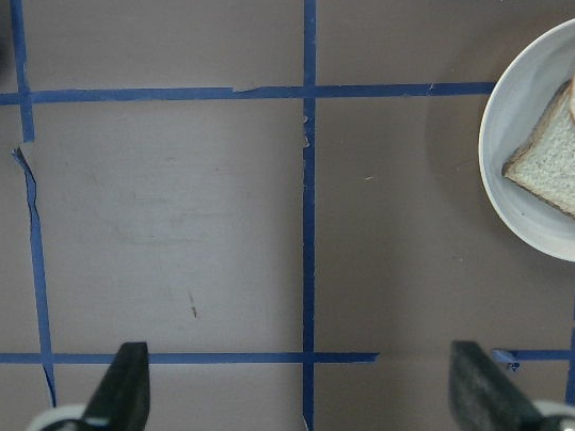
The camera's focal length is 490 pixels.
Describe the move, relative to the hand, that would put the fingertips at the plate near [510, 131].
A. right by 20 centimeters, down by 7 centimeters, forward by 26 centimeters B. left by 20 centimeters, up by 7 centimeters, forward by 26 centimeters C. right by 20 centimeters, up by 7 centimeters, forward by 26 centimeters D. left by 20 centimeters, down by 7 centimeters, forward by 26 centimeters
C

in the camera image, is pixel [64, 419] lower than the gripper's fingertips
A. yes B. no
A

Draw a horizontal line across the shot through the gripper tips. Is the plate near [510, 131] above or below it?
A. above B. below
A

